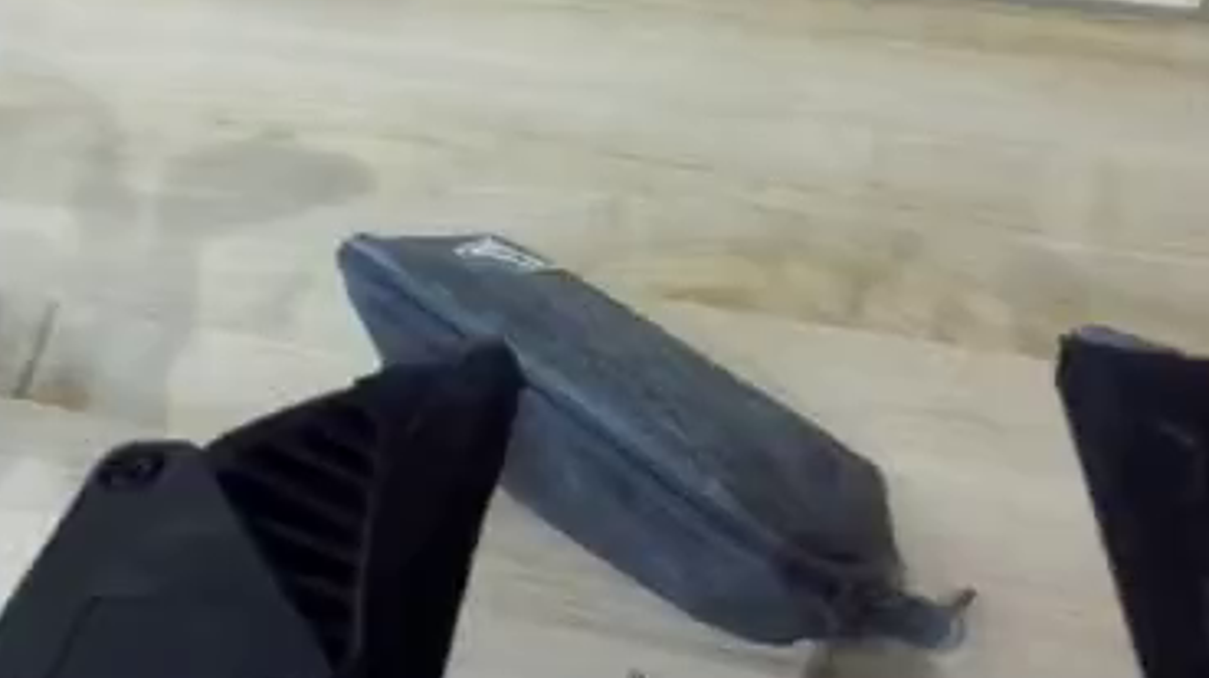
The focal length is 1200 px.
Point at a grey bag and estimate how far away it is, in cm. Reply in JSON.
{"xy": [670, 463], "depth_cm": 37.8}
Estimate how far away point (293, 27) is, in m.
0.586
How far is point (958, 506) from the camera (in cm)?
45.0
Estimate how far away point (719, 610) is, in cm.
41.5
